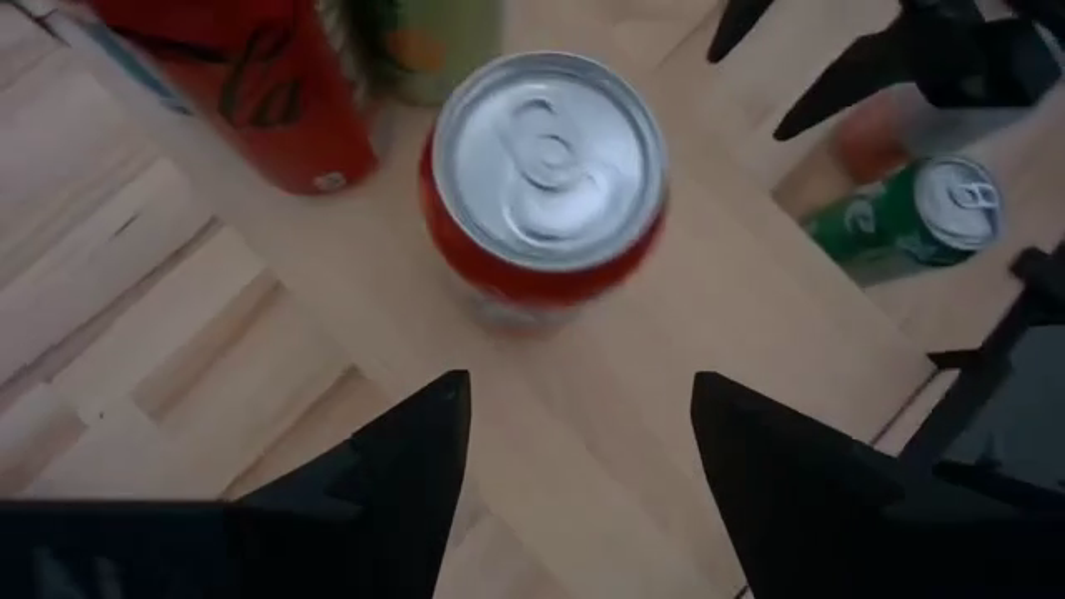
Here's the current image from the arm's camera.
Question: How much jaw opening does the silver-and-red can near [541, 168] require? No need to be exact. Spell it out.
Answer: six centimetres

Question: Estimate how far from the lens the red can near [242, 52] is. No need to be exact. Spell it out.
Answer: fourteen centimetres

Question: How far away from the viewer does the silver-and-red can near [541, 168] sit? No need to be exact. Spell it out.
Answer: twelve centimetres

